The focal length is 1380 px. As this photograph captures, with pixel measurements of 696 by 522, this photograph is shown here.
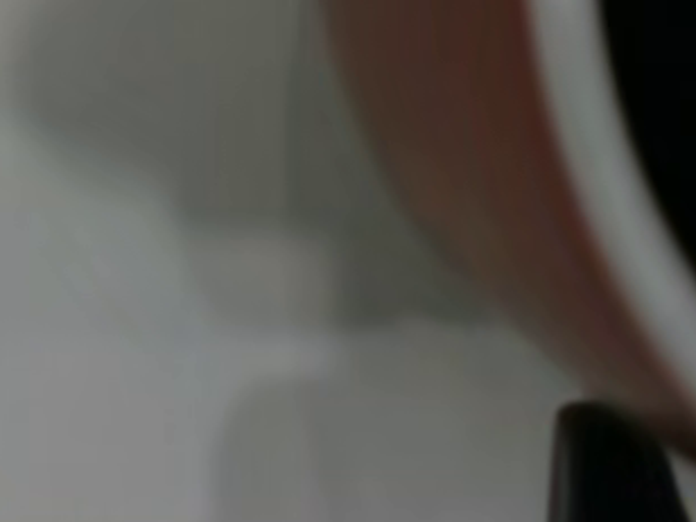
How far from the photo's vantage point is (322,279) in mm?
170

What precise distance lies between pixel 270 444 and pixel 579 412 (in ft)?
0.20

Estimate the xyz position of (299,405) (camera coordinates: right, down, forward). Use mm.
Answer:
(-6, 18, 173)

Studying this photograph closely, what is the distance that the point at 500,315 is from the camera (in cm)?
16.4

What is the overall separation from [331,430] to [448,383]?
0.02m

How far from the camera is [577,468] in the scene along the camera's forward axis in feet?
0.37

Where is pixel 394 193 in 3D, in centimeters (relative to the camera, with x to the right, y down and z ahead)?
(0.6, -0.8, 16.6)

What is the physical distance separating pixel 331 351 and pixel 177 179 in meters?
0.03

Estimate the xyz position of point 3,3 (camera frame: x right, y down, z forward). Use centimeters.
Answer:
(-4.1, -3.1, 16.3)

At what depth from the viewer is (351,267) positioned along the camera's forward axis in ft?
0.56

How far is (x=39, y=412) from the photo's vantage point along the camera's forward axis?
17.3cm

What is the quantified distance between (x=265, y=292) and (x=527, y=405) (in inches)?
1.40

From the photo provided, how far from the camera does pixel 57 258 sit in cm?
16.9

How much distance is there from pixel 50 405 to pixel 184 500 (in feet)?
0.07

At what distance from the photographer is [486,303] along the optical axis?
0.551ft

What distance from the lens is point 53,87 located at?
16.5 cm

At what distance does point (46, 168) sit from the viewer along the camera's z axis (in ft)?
0.55

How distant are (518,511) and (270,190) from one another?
0.169 feet
